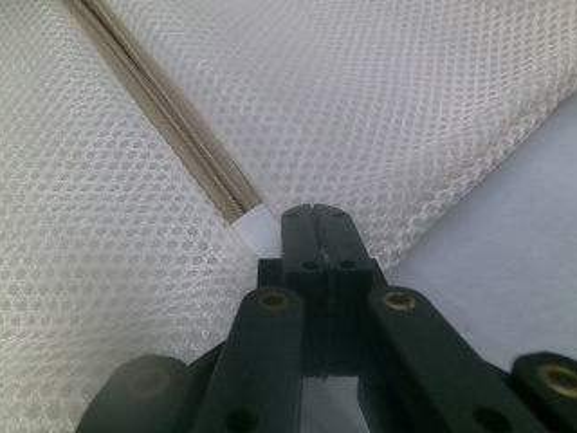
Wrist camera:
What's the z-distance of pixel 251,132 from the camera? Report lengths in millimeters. 128 mm
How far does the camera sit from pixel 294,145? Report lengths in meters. 0.126 m
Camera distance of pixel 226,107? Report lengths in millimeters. 140 mm
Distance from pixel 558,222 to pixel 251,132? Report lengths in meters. 0.099 m
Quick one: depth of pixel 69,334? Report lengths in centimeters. 8.1 cm
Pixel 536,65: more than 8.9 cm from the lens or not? yes
